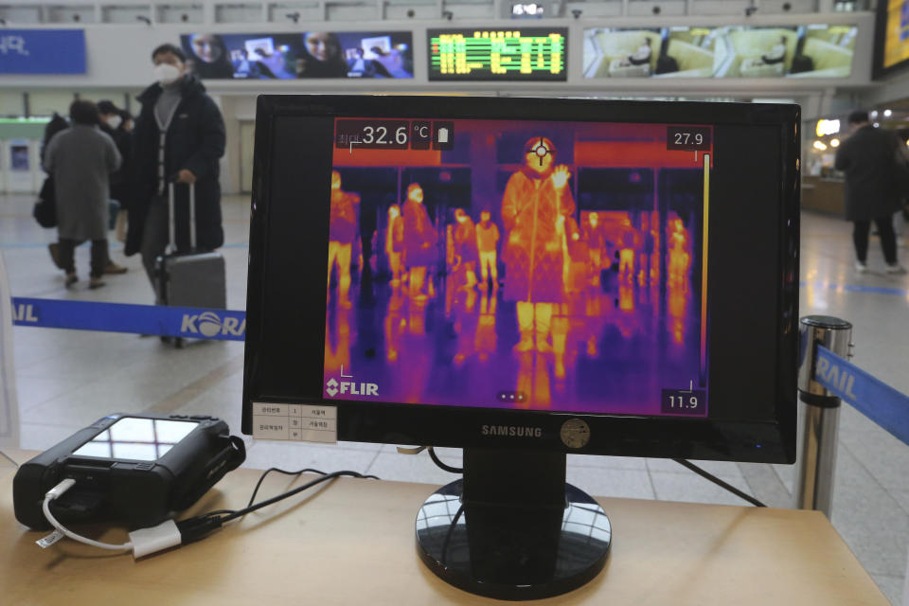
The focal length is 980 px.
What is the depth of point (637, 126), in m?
0.833
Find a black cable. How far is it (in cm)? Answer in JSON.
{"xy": [224, 516], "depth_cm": 90.6}
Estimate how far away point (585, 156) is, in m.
0.838
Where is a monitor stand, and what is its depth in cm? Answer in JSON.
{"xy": [513, 527], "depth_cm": 87.5}
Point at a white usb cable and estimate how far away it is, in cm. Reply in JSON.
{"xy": [136, 537], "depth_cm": 86.1}
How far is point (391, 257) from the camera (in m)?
0.848
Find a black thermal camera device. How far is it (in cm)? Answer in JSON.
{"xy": [128, 469], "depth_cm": 88.2}
